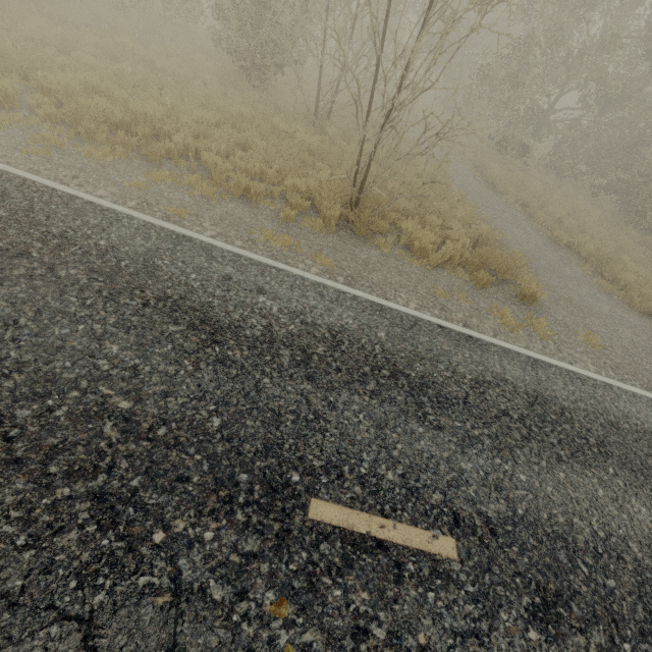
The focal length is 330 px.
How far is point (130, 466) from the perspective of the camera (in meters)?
2.84

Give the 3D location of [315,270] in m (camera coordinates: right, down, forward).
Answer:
(-0.20, -1.03, 6.06)

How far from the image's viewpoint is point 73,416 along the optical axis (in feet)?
9.76

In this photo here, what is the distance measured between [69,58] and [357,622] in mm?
13973

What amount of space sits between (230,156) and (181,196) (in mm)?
2415

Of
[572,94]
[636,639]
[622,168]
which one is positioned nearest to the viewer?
[636,639]

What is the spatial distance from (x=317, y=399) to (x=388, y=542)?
1.57 metres

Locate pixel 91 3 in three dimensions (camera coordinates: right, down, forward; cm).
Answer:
(-1046, -1436, 1452)

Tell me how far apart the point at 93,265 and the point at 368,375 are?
3928mm

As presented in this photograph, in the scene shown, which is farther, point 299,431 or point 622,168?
point 622,168

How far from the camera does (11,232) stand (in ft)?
14.0

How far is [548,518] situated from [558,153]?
21841mm

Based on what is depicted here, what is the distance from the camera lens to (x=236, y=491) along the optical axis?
9.68 ft

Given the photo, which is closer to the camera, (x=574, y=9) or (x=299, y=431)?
(x=299, y=431)

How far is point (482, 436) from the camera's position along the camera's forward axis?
4.25 meters

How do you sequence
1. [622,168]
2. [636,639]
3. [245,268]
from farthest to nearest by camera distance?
[622,168]
[245,268]
[636,639]

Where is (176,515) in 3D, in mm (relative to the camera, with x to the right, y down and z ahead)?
(-1236, 1573, 2699)

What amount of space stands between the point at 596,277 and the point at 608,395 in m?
7.14

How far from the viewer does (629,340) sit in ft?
26.4

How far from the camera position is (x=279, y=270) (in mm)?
5531

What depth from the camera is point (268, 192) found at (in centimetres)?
753

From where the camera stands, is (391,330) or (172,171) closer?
(391,330)

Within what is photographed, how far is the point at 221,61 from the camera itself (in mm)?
13969
